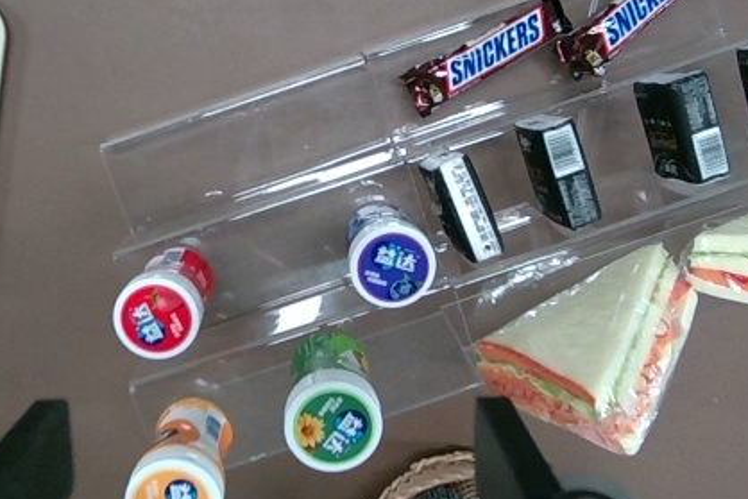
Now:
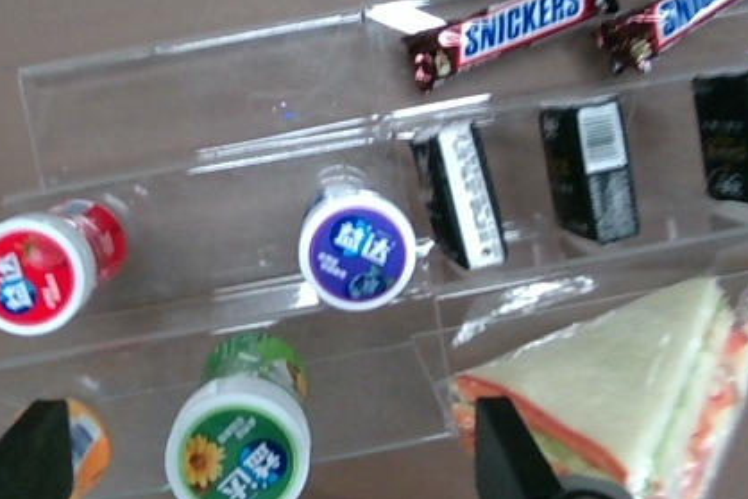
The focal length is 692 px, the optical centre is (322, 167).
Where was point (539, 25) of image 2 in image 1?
[509, 52]
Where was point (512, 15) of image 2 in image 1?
[486, 47]
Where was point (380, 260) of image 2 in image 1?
[410, 269]
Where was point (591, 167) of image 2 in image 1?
[558, 173]
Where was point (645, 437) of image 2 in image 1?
[607, 373]
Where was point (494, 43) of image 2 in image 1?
[475, 72]
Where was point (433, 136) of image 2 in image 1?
[436, 168]
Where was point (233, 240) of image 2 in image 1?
[288, 253]
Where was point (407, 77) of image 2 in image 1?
[409, 106]
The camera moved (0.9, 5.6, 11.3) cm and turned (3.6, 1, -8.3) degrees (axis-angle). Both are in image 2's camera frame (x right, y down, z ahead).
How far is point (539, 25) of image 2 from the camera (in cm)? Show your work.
Same point in image 1: (509, 52)
Lens distortion: small
Corrected for the turn = (509, 52) rotated by (-3.6, -1, 8.3) degrees = (506, 123)
Shift in y = 123 − 25 = 98 px
Pixels from centre = 123 − 167 = -44 px
Depth = (focal length × move down − pixels from centre × move ahead) ÷ shift = (692 × 5.6 − (-44) × 11.3) ÷ 98 = (3875.2 − (-497.2)) ÷ 98 = 4372.4 ÷ 98 = 44.6 cm
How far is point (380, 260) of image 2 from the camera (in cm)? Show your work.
Same point in image 1: (410, 269)
Lens distortion: small
Corrected for the turn = (410, 269) rotated by (-3.6, -1, 8.3) degrees = (380, 324)
Shift in y = 324 − 260 = 64 px
Pixels from centre = 324 − 167 = 157 px
Depth = (focal length × move down − pixels from centre × move ahead) ÷ shift = (692 × 5.6 − 157 × 11.3) ÷ 64 = (3875.2 − 1774.1) ÷ 64 = 2101.1 ÷ 64 = 32.8 cm
